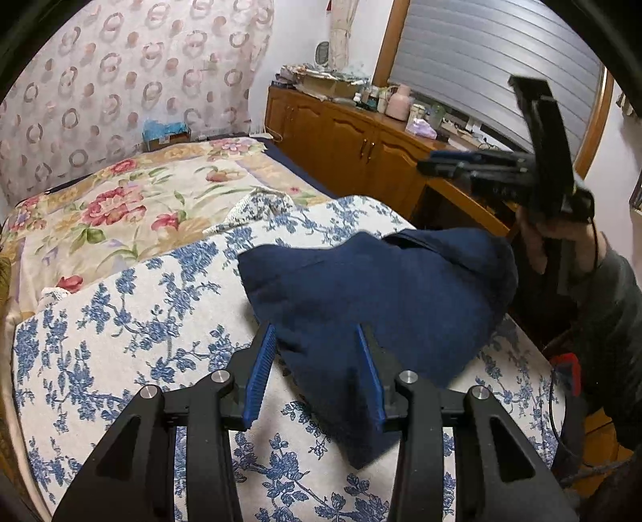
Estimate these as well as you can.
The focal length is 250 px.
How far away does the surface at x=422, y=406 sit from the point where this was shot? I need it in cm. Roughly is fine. About 6 cm.
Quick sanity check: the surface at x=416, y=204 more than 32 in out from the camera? Yes.
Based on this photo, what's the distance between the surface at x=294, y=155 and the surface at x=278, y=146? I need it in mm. About 213 mm.
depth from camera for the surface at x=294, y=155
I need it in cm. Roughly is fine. About 169 cm.
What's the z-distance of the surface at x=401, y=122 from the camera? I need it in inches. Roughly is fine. About 48 in.
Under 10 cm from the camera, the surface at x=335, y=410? No.
